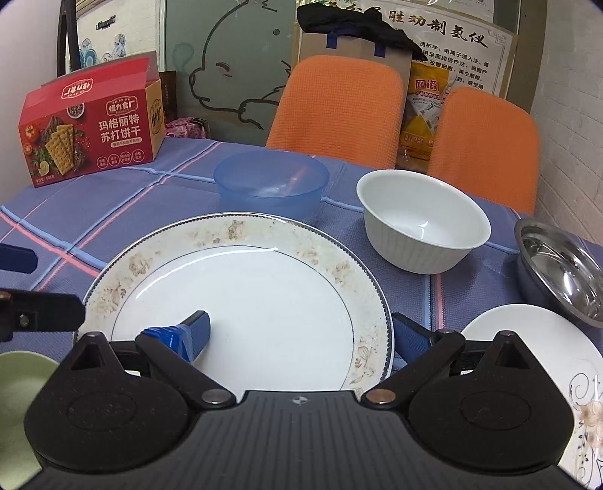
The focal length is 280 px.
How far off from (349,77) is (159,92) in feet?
1.699

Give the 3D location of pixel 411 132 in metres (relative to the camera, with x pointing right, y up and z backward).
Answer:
(0.422, 0.442, -0.965)

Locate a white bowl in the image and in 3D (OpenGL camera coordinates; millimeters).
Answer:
[422,222], at (114, 22, -250)

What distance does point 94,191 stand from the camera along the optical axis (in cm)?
27.7

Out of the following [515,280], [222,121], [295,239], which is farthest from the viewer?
[222,121]

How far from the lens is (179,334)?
9.8 centimetres

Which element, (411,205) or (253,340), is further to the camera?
(411,205)

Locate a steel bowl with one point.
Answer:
(562, 268)

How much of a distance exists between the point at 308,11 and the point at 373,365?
1167mm

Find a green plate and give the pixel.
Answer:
(19, 381)

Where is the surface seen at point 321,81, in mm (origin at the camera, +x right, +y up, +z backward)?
(52, 458, -687)

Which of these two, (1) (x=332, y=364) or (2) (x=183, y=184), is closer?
(1) (x=332, y=364)

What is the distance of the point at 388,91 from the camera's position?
63.5 centimetres

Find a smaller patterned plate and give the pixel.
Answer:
(528,339)

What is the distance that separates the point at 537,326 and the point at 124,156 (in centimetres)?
48.6

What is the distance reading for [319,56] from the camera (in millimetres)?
676

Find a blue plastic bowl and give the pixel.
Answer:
[270,185]

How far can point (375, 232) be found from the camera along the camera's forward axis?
0.654ft

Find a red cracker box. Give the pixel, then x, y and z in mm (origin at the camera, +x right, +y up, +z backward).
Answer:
(91, 124), at (-287, 165, -274)

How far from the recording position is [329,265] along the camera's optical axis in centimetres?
17.0

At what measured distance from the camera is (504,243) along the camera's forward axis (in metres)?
0.252

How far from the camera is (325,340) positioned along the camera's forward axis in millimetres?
138

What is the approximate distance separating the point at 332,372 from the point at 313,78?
777mm
